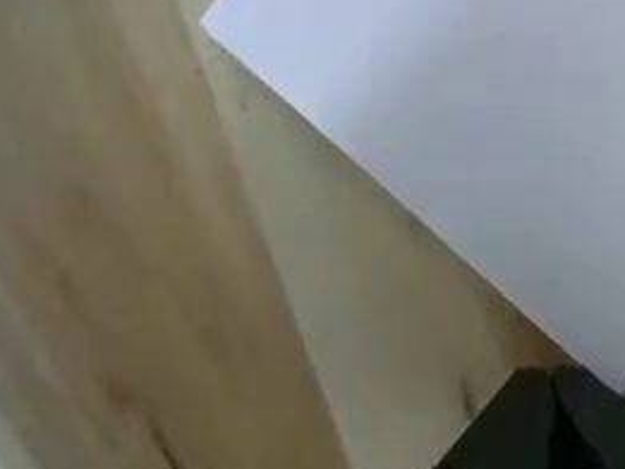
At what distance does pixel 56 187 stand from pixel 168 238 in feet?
0.050

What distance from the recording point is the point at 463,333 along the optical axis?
10.6 centimetres

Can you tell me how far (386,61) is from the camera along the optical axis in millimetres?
105

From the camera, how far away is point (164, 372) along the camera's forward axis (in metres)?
0.110

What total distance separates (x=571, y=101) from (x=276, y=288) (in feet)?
0.156

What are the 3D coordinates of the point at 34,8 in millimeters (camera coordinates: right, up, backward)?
(-34, 28, -109)

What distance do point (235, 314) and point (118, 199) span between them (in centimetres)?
2.1

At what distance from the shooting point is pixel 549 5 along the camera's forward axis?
103mm

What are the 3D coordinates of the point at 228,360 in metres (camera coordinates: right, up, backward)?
(-0.011, -0.017, -0.109)

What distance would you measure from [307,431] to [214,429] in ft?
0.041

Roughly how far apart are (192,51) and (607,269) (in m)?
0.063

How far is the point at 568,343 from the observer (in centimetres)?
10.5

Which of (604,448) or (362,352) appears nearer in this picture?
(604,448)

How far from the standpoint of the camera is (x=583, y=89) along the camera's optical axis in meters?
0.103

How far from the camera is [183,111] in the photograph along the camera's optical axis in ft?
0.355

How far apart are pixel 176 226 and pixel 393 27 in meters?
0.039

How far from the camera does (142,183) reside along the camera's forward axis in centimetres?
10.9

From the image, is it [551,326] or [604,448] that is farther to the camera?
[551,326]

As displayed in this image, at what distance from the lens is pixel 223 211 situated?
4.27 inches

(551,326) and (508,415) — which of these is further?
(551,326)

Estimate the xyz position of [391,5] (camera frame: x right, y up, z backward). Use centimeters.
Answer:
(1.1, 3.0, -10.5)
